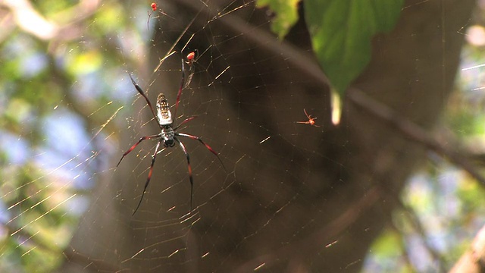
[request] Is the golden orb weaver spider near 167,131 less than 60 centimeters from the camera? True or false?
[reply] True.
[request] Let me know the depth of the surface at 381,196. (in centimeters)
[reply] 41.1 centimeters.
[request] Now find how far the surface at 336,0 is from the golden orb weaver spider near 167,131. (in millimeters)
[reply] 172 millimeters.
